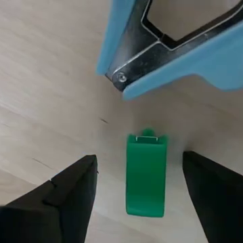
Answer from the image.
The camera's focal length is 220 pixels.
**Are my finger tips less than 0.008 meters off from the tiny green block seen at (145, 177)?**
Nope

